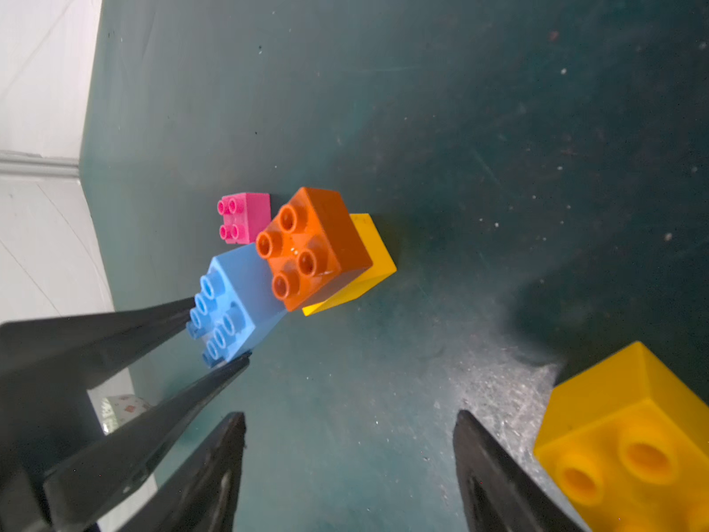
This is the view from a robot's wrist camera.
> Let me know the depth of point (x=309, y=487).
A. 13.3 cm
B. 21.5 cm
B
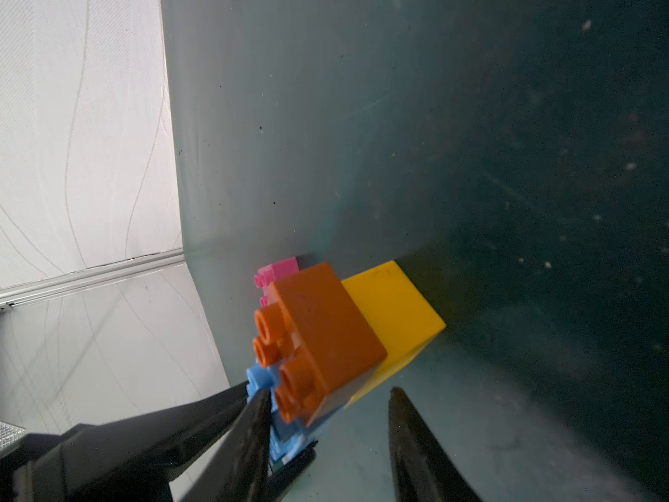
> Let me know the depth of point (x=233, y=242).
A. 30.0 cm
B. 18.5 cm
A
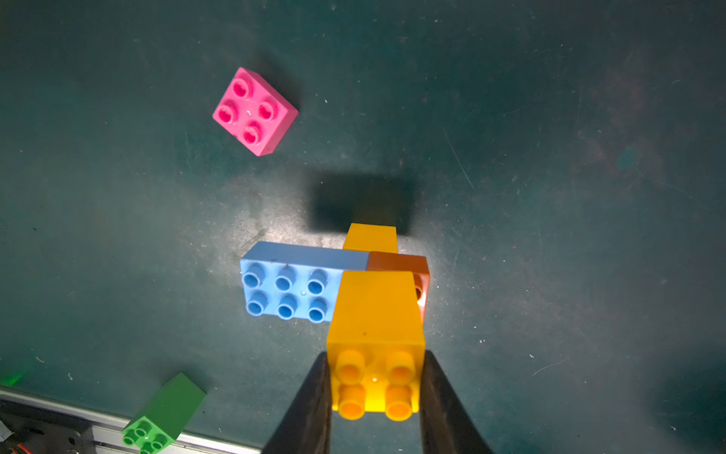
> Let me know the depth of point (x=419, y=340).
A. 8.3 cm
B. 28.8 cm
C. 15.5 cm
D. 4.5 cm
A
